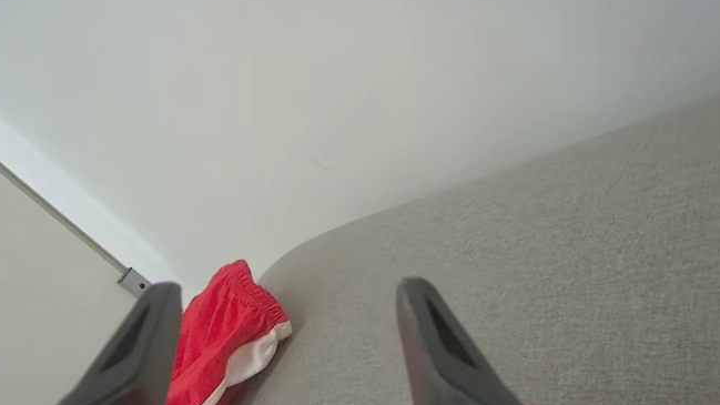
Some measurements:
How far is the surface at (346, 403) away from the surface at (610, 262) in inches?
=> 6.6
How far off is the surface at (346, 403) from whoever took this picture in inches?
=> 12.8
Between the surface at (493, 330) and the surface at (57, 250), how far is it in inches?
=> 37.6
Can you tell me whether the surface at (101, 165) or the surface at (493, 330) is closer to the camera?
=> surface at (493, 330)
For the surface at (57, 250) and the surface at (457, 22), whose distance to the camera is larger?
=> surface at (57, 250)
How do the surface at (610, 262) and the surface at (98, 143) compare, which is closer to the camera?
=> surface at (610, 262)
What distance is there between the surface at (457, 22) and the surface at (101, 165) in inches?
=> 27.8
